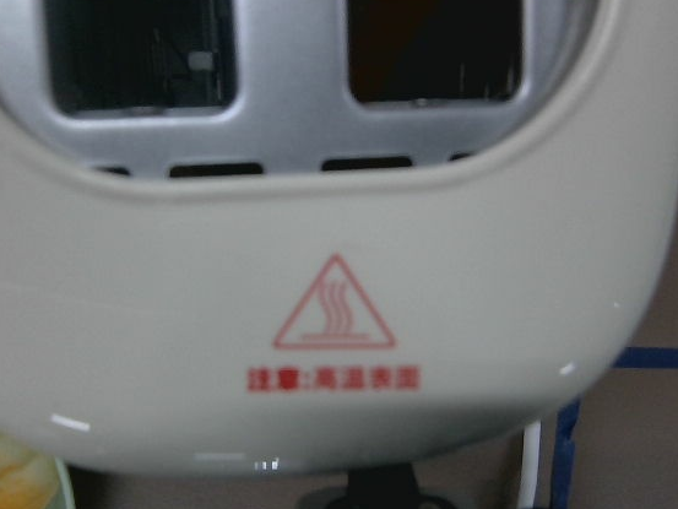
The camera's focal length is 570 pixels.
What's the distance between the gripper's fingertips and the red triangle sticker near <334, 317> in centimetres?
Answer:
7.8 centimetres
